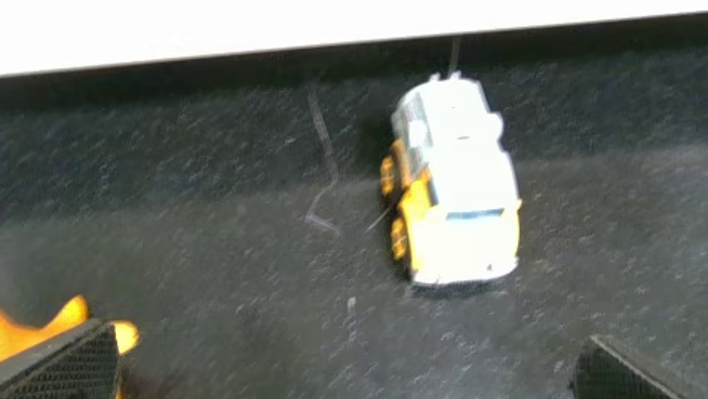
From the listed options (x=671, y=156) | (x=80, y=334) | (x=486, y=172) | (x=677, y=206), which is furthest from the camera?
(x=671, y=156)

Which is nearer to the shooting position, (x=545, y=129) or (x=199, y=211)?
(x=199, y=211)

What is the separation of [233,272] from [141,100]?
15.5cm

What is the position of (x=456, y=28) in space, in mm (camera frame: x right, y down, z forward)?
(57, -95, 274)

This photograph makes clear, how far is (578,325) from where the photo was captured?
275mm

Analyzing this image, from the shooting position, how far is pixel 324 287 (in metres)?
0.28

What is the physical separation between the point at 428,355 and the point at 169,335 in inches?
5.61

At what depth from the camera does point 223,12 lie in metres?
0.24

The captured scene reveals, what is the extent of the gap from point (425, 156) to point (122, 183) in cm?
19.8

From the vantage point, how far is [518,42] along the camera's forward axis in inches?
15.40

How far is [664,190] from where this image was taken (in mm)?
326

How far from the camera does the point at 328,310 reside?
27.2 cm

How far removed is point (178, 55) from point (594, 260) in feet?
0.88

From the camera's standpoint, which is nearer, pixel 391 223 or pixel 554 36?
pixel 391 223

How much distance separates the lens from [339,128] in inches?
13.35

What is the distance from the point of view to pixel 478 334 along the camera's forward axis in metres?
0.27

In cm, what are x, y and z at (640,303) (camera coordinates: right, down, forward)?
(16.4, 6.0, 28.4)

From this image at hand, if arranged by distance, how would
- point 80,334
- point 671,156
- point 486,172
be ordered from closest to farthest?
1. point 80,334
2. point 486,172
3. point 671,156

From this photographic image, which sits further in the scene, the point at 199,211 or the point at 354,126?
the point at 354,126

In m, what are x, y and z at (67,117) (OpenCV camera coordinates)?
(-0.205, -0.059, 0.331)

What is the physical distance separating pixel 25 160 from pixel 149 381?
0.18 meters

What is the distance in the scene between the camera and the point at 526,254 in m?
0.30

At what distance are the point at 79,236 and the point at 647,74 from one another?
419 mm
